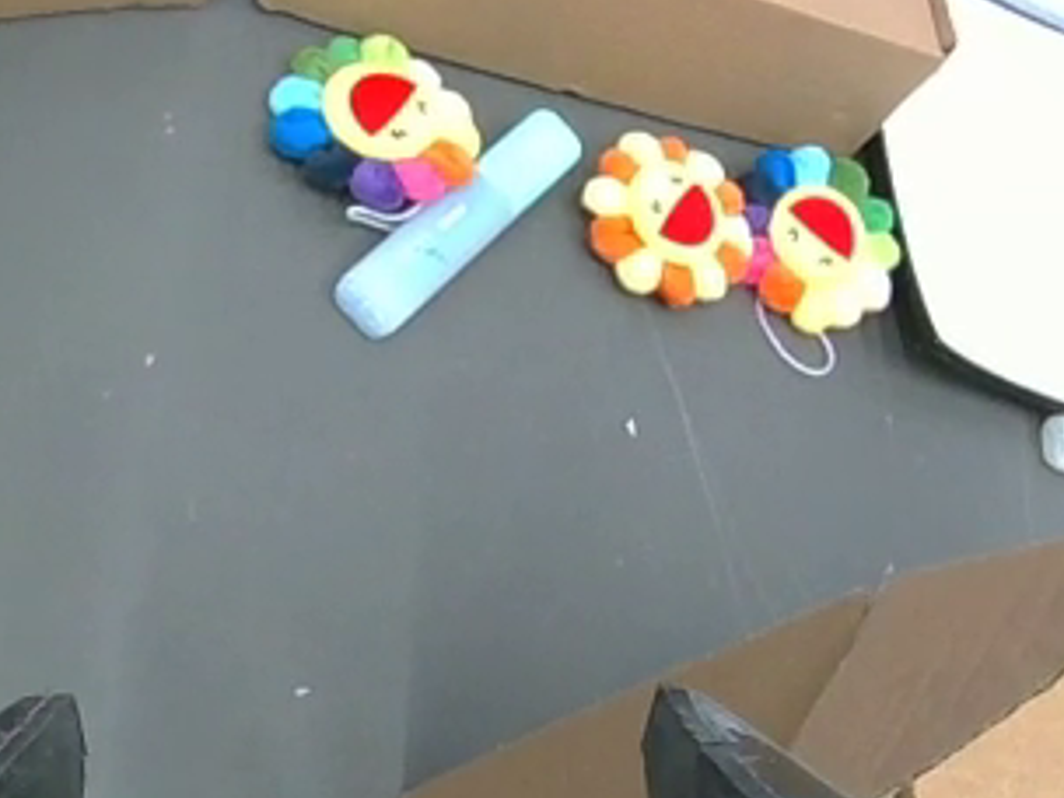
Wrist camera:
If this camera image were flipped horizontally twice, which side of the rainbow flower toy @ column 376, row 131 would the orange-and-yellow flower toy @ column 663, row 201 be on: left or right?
right
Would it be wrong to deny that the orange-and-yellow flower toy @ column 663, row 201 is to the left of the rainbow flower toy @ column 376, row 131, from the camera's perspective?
no
